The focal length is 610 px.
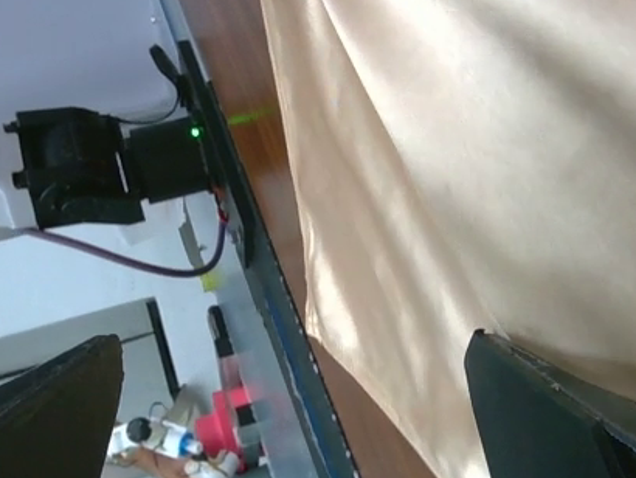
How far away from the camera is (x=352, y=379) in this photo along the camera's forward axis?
0.960 ft

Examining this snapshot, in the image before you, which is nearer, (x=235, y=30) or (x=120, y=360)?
(x=120, y=360)

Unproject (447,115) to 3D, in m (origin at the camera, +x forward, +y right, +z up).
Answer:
(0.141, 0.029, 0.028)

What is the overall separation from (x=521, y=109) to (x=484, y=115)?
0.013 m

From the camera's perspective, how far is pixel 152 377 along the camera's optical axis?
2.422 meters

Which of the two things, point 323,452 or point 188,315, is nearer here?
point 323,452

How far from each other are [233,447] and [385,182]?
96.4cm

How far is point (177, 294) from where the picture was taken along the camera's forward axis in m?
2.462

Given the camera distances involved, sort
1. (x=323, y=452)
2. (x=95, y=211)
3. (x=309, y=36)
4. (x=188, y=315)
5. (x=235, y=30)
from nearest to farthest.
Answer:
(x=309, y=36) < (x=235, y=30) < (x=323, y=452) < (x=95, y=211) < (x=188, y=315)

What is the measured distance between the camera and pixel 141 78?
32.03 inches

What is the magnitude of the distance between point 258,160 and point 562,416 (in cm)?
30.3

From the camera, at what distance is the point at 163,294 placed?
2.469 meters

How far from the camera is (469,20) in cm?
12.4

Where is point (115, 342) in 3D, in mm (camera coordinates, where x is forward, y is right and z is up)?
(135, -46, -23)

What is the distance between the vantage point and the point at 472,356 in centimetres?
14.6

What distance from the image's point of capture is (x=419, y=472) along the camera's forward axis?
23.1 cm

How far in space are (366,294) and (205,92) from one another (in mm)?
311

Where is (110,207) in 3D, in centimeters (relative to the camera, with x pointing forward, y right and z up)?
(45.6, -15.6, 2.4)

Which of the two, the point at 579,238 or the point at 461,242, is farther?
the point at 461,242

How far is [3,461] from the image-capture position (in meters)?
0.084

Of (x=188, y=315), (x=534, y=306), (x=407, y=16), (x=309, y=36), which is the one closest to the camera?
(x=534, y=306)

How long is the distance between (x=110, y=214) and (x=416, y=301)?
0.335 metres

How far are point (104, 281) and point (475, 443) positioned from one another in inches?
97.64
